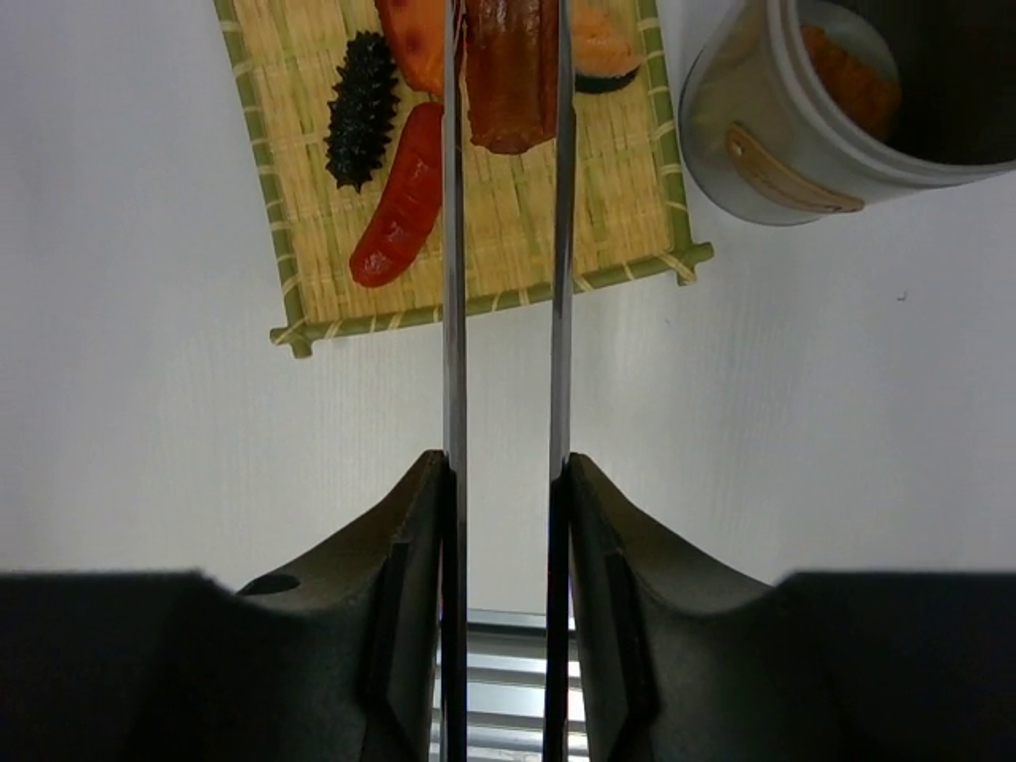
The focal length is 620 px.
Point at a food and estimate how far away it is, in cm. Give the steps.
Position in the image: (365, 102)
Edges: (348, 184), (375, 34)
Apparent size = sqrt((375 - 348)^2 + (184 - 34)^2) = 152 px
Physical size ≈ 7.2 cm
Distance from the camera = focal length * physical size / apparent size = 620 * 7.2 / 152 = 29.4 cm
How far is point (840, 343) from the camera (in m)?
0.318
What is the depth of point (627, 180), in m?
0.305
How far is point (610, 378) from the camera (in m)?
0.331
